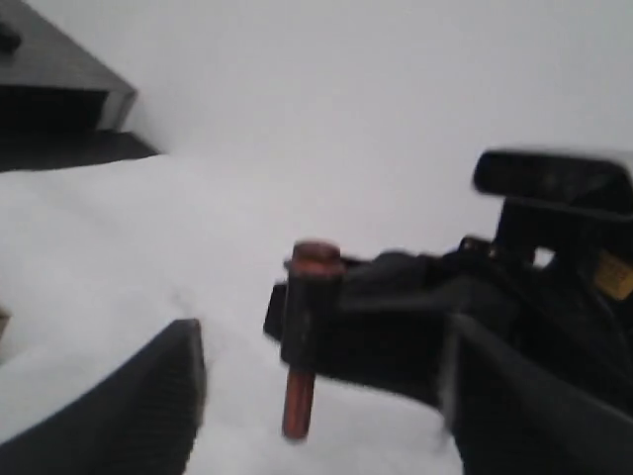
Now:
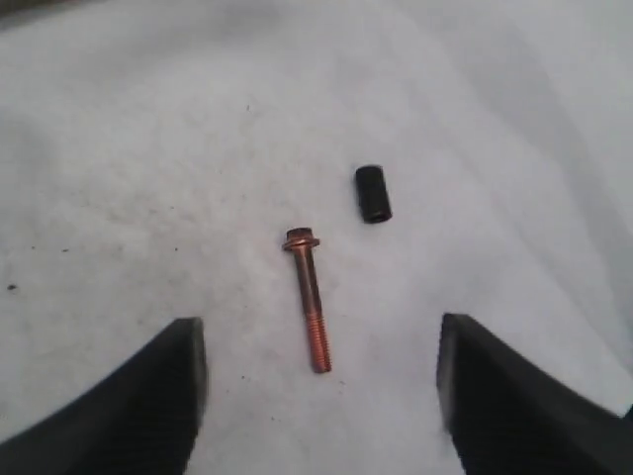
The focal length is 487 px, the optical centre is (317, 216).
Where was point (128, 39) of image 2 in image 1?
[60, 310]
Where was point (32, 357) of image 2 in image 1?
out of view
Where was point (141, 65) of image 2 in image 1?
[74, 332]
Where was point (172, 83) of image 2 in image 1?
[103, 341]
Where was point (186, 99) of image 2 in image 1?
[117, 353]
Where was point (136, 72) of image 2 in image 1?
[69, 341]
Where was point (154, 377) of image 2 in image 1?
on the gripper
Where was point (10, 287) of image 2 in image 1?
out of view
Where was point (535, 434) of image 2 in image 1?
on the gripper
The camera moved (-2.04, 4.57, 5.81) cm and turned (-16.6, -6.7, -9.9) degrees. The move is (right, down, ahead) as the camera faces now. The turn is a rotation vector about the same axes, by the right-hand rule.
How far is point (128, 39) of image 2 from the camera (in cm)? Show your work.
Same point in image 1: (60, 310)
Lens distortion: small
Corrected for the turn = (60, 310) rotated by (16.6, 6.7, 9.9) degrees = (129, 129)
Disparity in y = 129 − 39 = 90 px
Pixels from centre = 129 − 216 = -87 px
Depth = (focal length × move down − pixels from centre × move ahead) / disparity = (487 × 4.57 − (-87) × 5.81) / 90 = (2225.59 − (-505.47)) / 90 = 2731.06 / 90 = 30.3 cm
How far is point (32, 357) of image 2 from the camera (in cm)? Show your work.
Same point in image 1: out of view, so can't triangulate
Depth by eye ≈ 20.2 cm
